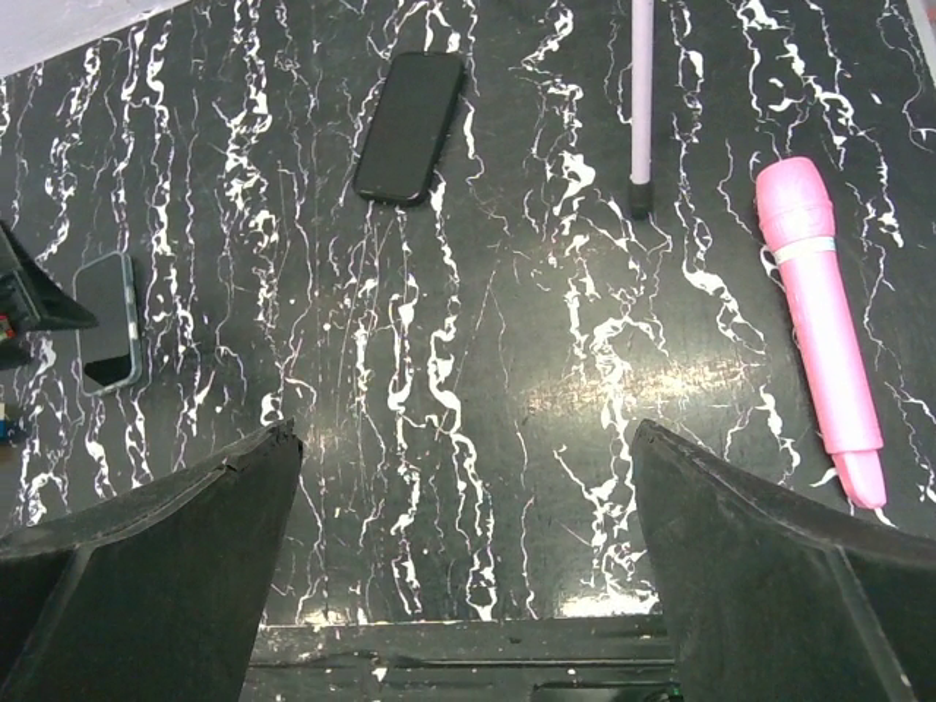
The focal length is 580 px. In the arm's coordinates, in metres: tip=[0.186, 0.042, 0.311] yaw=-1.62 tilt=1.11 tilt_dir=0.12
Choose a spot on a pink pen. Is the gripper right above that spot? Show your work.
Pink pen: at (794, 205)
Spot straight below the gripper: (595, 466)
Offset right in the image: about 0.144 m
Offset up in the image: about 0.170 m
Image right, in the arm's axes = (cos(yaw), sin(yaw)) = (cos(-1.62), sin(-1.62)) = (-0.049, -0.999)
Image up, in the arm's axes = (-sin(yaw), cos(yaw)) = (0.999, -0.049)
Move = offset right * image right + offset up * image up = 0.144 * (-0.049, -0.999) + 0.170 * (0.999, -0.049) = (0.163, -0.152) m
Target = tip + move = (0.186, 0.042) + (0.163, -0.152) = (0.349, -0.110) m
Distance to move = sqrt(0.163^2 + (-0.152)^2) = 0.223 m
Lined up (within 0.02 m)? 0.223 >= 0.02, so no
